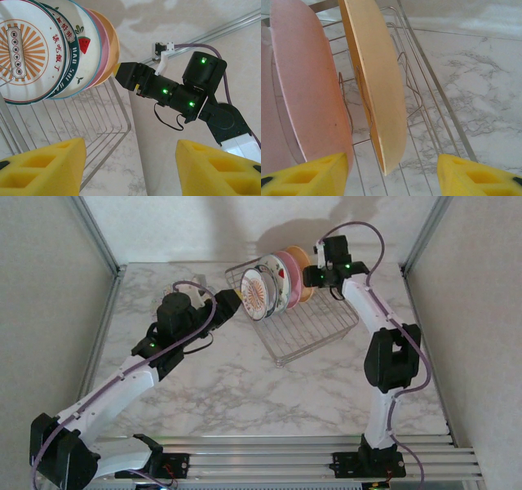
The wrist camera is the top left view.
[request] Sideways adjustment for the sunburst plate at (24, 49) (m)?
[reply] Left 0.190 m.
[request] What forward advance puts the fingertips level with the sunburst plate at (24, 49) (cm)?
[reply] 21.1 cm.
